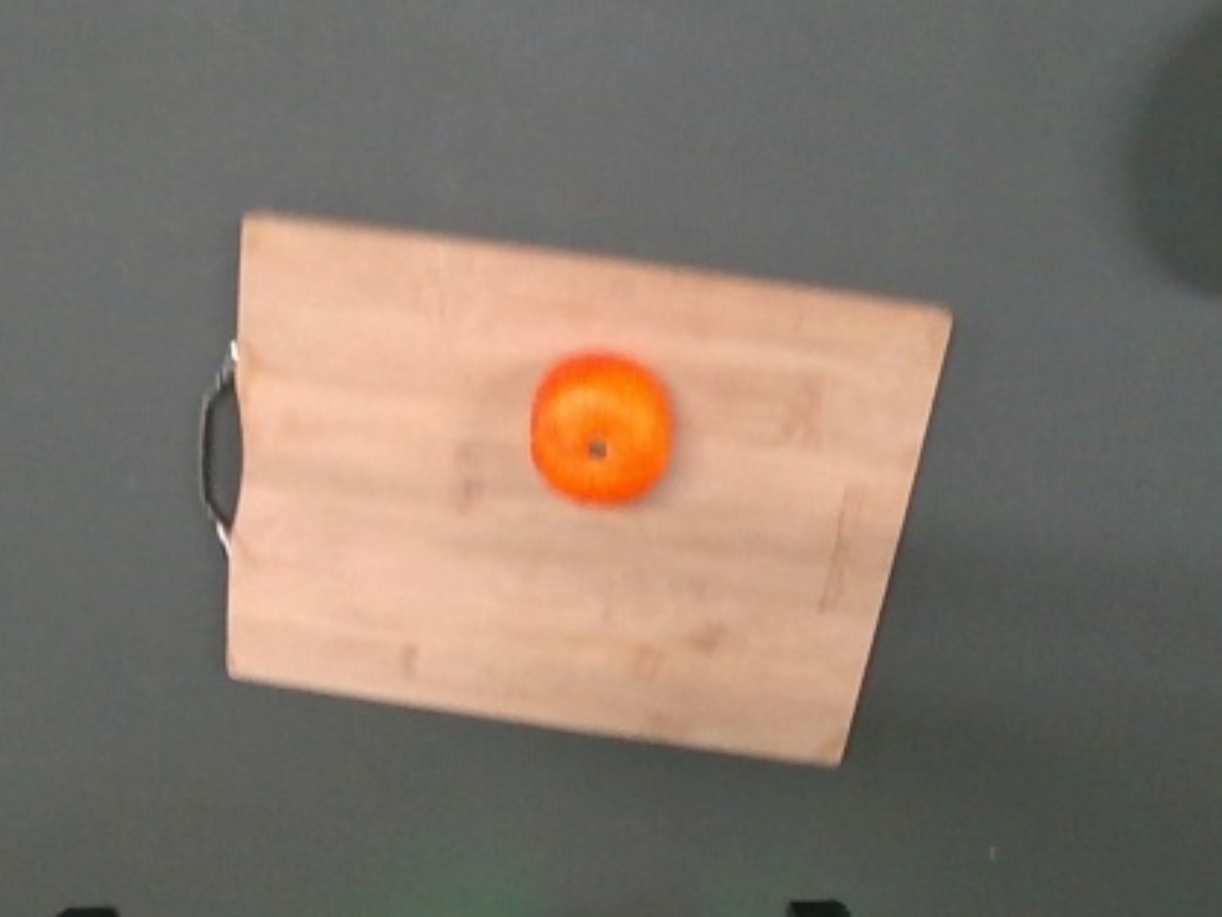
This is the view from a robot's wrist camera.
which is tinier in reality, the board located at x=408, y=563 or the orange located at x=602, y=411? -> the orange
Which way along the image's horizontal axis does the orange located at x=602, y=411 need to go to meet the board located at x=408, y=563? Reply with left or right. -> left
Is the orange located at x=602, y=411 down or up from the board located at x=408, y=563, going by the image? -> up
